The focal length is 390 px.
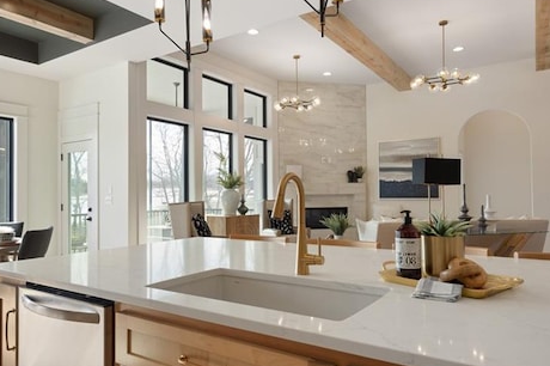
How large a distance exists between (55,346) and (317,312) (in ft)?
2.94

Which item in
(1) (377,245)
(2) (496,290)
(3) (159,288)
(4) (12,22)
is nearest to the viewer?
(2) (496,290)

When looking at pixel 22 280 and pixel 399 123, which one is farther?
pixel 399 123

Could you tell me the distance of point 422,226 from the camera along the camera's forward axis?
1.24 metres

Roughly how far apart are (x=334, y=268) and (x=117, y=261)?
92 cm

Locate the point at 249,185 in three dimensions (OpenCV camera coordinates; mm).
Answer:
(-477, 63, 7354)

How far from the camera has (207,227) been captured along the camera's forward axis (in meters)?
5.26

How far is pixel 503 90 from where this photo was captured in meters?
6.62

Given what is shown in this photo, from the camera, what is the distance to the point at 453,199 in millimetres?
7001

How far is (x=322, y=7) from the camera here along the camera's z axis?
71.1 inches

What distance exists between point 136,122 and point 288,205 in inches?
118

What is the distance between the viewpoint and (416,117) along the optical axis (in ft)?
24.2

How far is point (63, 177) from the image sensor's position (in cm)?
580

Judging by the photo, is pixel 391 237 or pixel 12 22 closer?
pixel 391 237

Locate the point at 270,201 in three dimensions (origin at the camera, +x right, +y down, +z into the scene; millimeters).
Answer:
(-70, 327, 6813)

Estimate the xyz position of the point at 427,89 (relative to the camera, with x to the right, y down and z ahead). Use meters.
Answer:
(2.78, -1.70, 7.22)

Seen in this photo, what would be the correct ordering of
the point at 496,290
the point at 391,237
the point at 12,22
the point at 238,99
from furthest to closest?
the point at 238,99 → the point at 12,22 → the point at 391,237 → the point at 496,290

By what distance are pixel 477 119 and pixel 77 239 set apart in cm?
726

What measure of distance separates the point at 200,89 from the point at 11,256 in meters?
3.42

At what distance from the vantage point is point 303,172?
7.74 metres

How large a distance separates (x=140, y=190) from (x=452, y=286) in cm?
474

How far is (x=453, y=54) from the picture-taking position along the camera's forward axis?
618cm

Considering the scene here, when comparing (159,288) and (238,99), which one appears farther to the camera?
(238,99)
